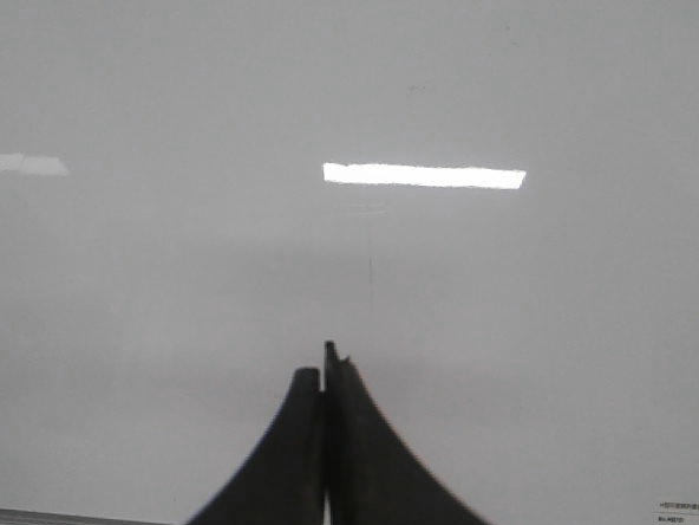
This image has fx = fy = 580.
Q1. How far are the gripper fingertips from the small label?
A1. 28.9 cm

